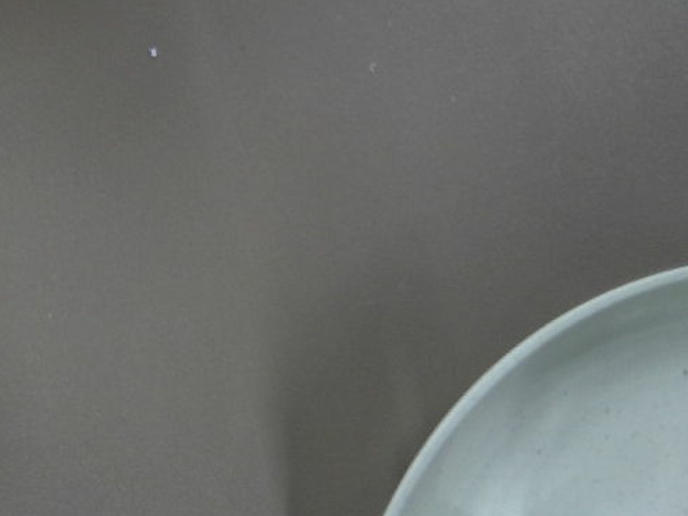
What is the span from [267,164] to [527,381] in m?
0.09

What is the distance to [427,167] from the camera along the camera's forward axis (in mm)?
176

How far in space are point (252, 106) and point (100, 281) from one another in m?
0.06

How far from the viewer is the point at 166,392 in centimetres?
16.6

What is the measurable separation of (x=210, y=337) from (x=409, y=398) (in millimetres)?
54

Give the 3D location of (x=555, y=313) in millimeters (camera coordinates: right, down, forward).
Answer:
(56, 15, 172)

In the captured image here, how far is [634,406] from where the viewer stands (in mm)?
166

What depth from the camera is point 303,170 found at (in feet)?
0.57

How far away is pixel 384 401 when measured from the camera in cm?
16.7

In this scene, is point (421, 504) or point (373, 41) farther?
point (373, 41)

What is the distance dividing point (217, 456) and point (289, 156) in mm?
81

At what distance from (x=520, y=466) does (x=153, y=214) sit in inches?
4.53

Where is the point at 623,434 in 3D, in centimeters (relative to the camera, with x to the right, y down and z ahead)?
(7.2, 4.5, 16.6)

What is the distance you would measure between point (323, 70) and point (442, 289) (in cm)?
6.9

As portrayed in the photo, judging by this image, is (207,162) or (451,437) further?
(207,162)

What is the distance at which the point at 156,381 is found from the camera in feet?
0.55

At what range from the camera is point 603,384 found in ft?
0.54

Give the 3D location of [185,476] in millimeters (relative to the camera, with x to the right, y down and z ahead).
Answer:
(-40, 55, 164)

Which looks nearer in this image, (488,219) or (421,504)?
(421,504)

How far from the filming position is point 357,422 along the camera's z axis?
0.546 ft

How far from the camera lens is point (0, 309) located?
168 millimetres
